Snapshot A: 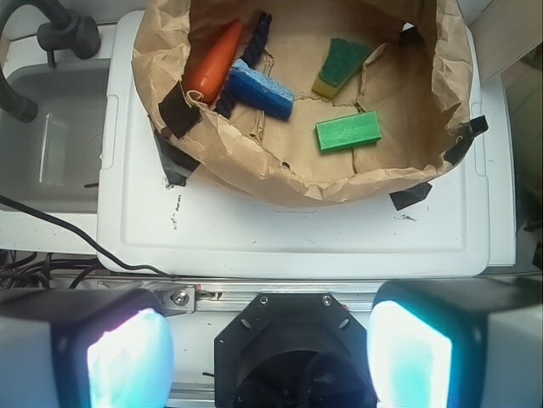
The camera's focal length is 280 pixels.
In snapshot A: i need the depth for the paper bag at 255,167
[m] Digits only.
0.167
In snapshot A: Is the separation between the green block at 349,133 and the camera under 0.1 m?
No.
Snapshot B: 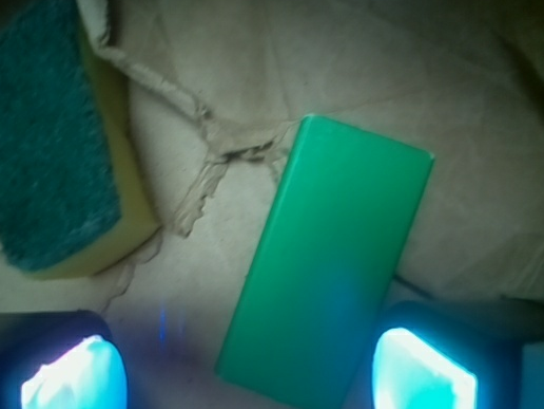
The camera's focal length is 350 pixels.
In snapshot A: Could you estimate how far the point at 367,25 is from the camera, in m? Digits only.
0.285
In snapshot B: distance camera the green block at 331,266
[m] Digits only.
0.072
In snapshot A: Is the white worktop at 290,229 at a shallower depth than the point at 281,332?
No.
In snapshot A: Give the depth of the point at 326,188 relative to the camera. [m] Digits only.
0.157
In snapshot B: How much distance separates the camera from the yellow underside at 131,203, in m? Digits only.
0.074
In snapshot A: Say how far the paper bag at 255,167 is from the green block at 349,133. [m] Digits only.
0.147
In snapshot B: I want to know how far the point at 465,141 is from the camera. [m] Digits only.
0.092
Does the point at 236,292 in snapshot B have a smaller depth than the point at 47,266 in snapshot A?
Yes.
